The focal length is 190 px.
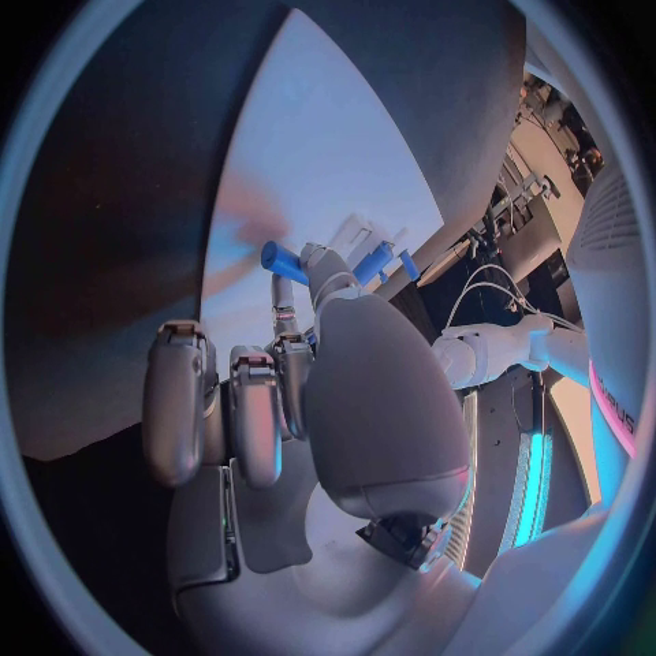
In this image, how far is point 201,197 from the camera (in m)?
0.070

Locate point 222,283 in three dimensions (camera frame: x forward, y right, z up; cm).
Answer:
(12.5, -7.6, 2.6)

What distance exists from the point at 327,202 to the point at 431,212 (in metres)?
0.200

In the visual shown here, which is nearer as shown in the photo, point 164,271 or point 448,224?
point 164,271

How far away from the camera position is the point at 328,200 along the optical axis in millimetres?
119

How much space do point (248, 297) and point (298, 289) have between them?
6.3 cm

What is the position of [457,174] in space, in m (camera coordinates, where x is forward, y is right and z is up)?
(0.171, 0.177, 0.161)

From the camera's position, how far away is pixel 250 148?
6.4 cm

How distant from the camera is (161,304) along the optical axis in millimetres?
101

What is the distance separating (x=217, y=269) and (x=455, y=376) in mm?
387

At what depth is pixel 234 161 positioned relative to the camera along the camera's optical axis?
0.212 ft

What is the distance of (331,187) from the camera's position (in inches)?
4.35

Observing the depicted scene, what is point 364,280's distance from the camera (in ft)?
0.673

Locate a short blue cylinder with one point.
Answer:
[283, 258]

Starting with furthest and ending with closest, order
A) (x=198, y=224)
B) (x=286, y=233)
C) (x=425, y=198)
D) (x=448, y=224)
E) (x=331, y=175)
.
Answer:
(x=448, y=224), (x=425, y=198), (x=286, y=233), (x=331, y=175), (x=198, y=224)

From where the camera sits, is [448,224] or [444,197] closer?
[444,197]

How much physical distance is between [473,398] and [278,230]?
11.219 ft

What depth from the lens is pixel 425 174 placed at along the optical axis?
0.473ft
